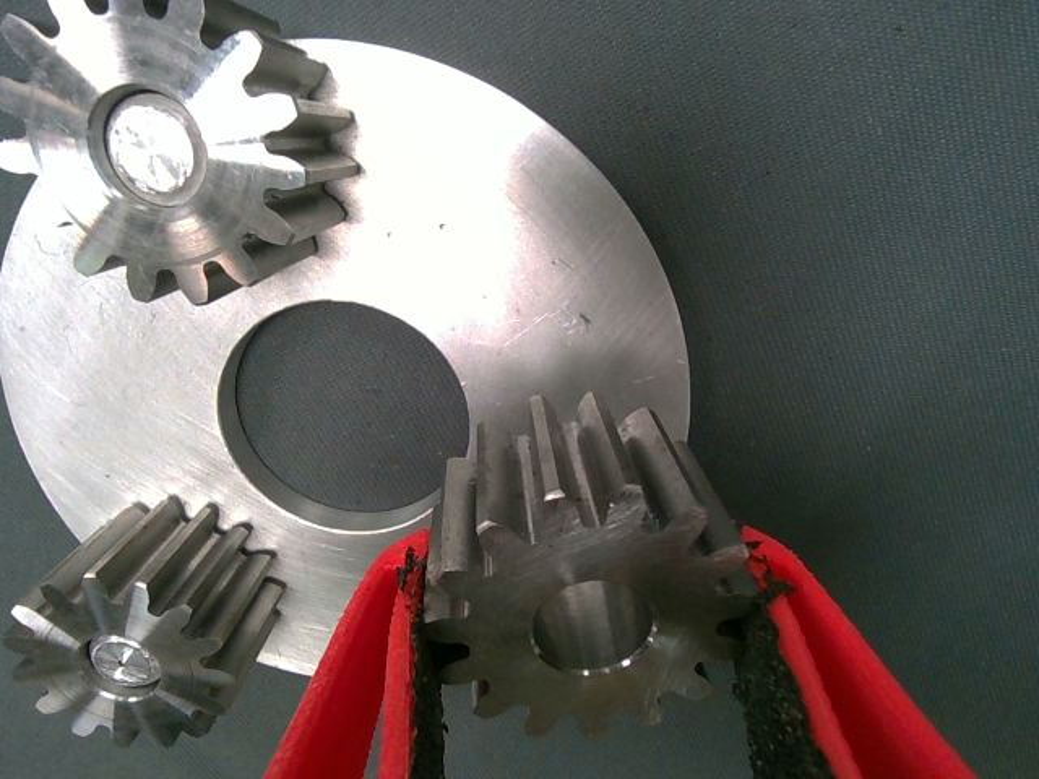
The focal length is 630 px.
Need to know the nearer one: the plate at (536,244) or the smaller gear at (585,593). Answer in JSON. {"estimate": "smaller gear"}
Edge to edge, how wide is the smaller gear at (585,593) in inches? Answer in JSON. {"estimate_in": 1.5}
